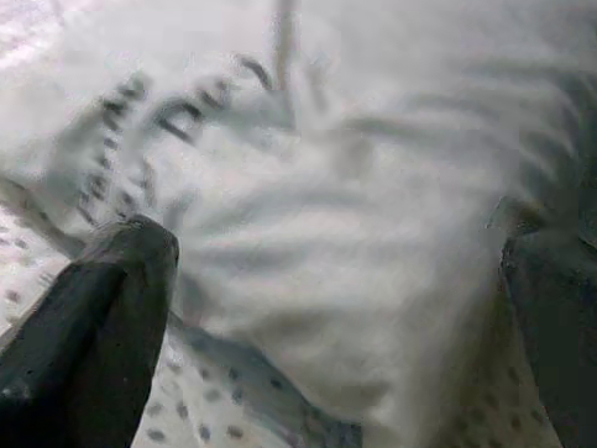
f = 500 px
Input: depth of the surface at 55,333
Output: 0.06 meters
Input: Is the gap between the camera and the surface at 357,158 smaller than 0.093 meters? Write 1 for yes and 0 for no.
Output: 0
